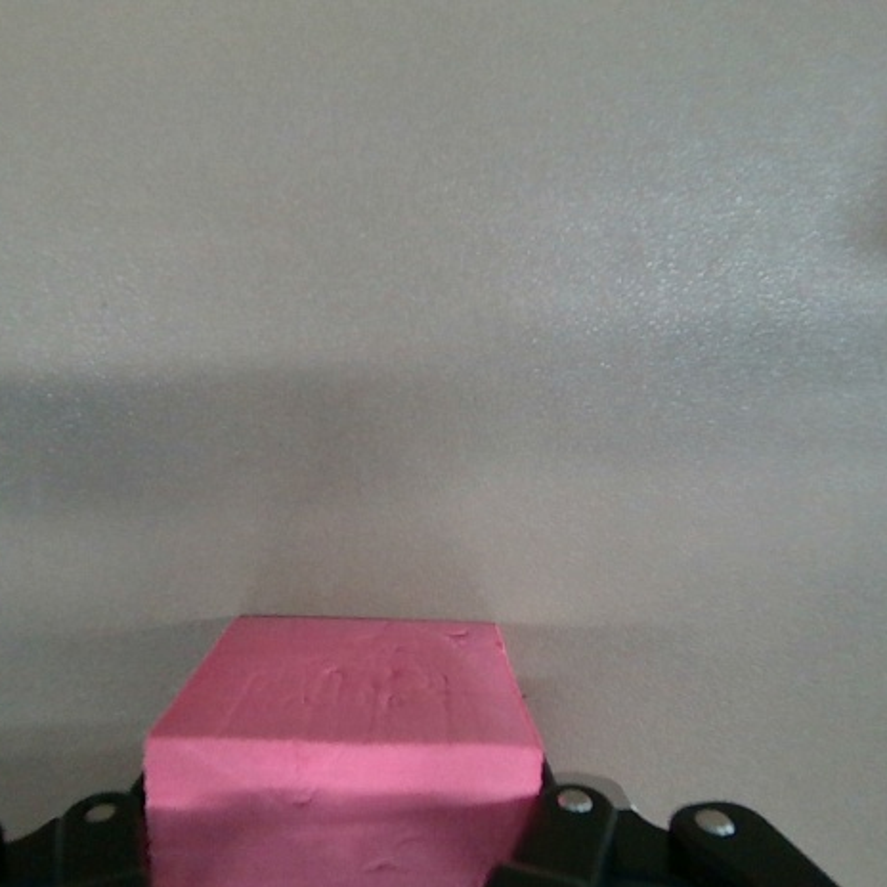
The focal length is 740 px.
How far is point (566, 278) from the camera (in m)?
0.157
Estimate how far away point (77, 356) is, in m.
0.161
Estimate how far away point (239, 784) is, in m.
0.108
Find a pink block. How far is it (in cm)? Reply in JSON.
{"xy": [343, 765], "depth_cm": 10.7}
